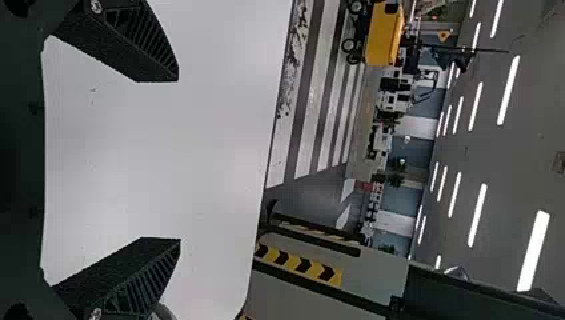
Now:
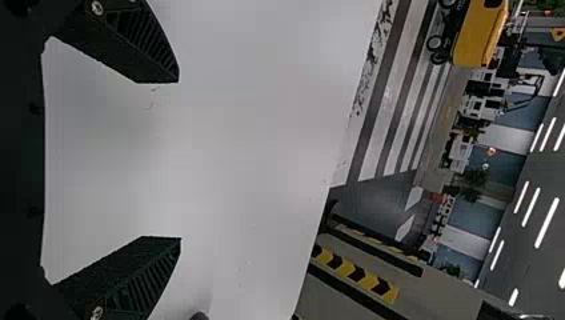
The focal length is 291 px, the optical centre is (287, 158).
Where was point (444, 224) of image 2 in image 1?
[377, 210]
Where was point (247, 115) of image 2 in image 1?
[181, 112]
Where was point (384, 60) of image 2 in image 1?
[305, 62]
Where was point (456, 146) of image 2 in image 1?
[378, 137]
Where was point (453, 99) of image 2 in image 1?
[371, 95]
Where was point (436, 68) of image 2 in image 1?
[352, 68]
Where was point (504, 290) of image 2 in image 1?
[430, 257]
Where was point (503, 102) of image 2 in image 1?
[411, 95]
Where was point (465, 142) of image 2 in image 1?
[385, 133]
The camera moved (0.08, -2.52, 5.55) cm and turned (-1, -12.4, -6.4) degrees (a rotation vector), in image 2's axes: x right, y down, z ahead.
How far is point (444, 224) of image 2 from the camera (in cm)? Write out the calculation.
Match in image 1: (377, 210)
Lens distortion: small
With the camera's turn undone = (377, 210) rotated by (1, 12.4, 6.4) degrees = (445, 224)
Parallax in x = 445 - 444 = 1 px, too small to triangulate
Estimated depth: about 1214.5 cm
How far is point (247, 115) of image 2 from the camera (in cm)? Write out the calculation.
Match in image 1: (181, 112)
Lens distortion: small
With the camera's turn undone = (181, 112) rotated by (1, 12.4, 6.4) degrees = (253, 102)
Parallax in y = 102 - 115 = -13 px
Pixels from centre = 102 - 158 = -56 px
Depth = (focal length * move down - pixels from centre * move ahead) / parallax = (291 * (-2.52) - (-56) * 5.55) / (-13) = (-733.32 - (-310.8)) / (-13) = -422.52 / (-13) = 32.5 cm
